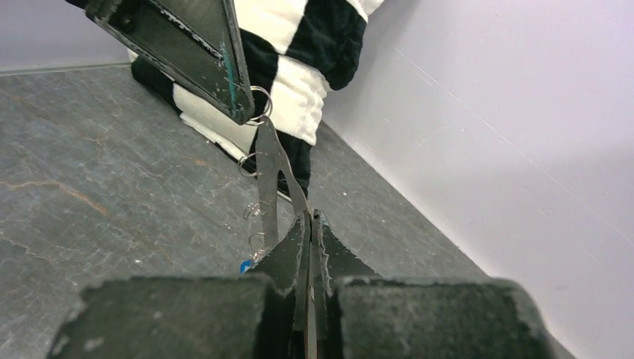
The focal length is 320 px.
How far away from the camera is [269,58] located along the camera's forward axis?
52.1cm

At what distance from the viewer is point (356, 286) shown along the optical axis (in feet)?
0.108

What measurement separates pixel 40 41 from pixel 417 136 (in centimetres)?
74.6

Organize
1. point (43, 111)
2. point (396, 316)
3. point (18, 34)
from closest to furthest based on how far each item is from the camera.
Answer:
1. point (396, 316)
2. point (43, 111)
3. point (18, 34)

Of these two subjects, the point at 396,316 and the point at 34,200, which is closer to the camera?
the point at 396,316

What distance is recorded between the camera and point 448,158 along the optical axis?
2.338ft

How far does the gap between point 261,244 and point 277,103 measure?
9.14 inches

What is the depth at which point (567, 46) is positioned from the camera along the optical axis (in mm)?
546

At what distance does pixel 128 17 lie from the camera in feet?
0.501

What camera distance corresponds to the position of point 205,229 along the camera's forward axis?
1.542 ft

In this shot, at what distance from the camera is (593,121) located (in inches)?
21.95

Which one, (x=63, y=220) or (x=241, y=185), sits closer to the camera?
(x=63, y=220)

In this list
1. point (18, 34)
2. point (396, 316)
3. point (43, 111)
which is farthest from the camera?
point (18, 34)

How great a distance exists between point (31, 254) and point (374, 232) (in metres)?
0.513

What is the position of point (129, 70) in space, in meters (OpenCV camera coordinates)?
(-0.356, -0.211, 0.616)

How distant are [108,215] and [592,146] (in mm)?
785

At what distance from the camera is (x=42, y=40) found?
55.9cm

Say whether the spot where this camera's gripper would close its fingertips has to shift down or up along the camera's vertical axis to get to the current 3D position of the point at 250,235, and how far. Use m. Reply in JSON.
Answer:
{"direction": "down", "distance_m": 0.067}

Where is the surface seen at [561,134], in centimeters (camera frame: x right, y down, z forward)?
(45.2, -8.5, 58.8)

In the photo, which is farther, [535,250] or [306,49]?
[535,250]

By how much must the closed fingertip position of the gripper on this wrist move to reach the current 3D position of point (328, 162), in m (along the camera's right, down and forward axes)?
(0.031, -0.056, 0.568)

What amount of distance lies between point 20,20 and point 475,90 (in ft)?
2.658

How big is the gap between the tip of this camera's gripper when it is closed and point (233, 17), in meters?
0.108

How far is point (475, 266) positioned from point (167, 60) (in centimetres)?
74.8

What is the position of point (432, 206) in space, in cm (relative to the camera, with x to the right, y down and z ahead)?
(27.8, 6.0, 76.5)

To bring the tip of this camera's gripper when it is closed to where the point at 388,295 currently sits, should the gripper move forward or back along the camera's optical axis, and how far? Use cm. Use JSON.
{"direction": "back", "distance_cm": 11.8}

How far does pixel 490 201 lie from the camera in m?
0.693
